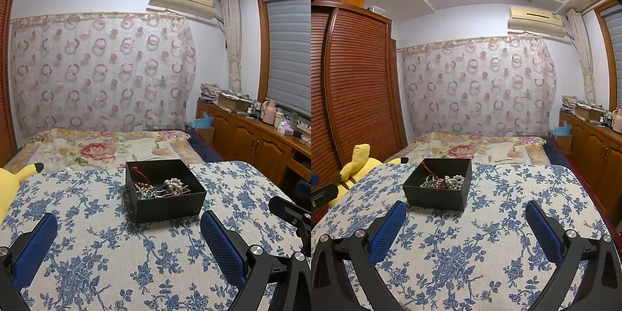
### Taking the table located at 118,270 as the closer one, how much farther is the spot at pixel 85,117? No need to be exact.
183 cm.

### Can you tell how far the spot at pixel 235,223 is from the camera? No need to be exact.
31 cm.

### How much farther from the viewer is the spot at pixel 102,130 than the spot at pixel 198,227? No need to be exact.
187 cm.

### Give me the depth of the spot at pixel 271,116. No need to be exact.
149 cm.

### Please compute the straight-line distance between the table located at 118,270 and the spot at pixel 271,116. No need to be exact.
185 cm.

